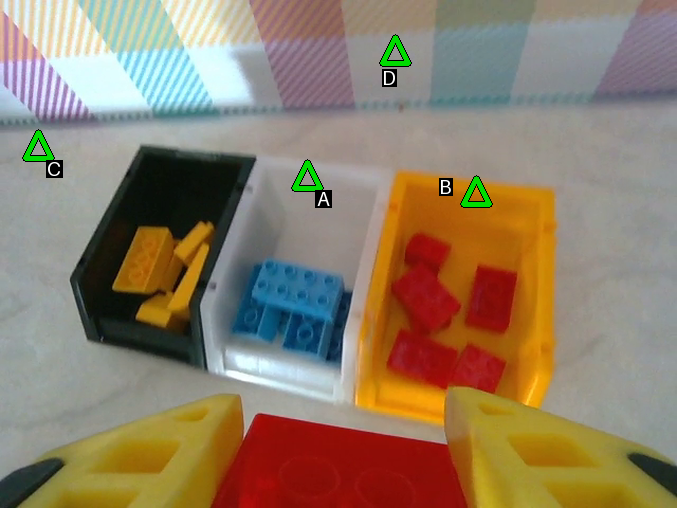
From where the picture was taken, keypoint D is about 42.2 centimeters away.
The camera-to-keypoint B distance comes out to 32.0 centimeters.
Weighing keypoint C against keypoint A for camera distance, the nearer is keypoint A.
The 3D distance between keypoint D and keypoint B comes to 19.5 centimeters.
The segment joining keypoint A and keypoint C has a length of 40.2 centimeters.
